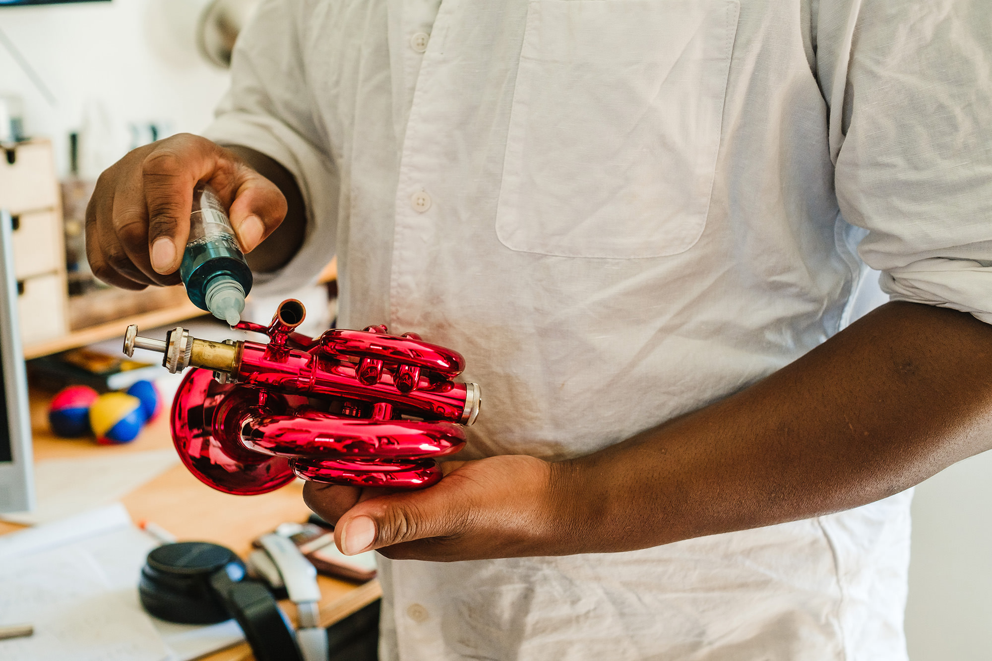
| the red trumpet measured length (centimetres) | 19 |
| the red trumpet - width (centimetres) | 9 |
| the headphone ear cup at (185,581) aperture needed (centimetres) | 7 |
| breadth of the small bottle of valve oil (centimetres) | 3 |
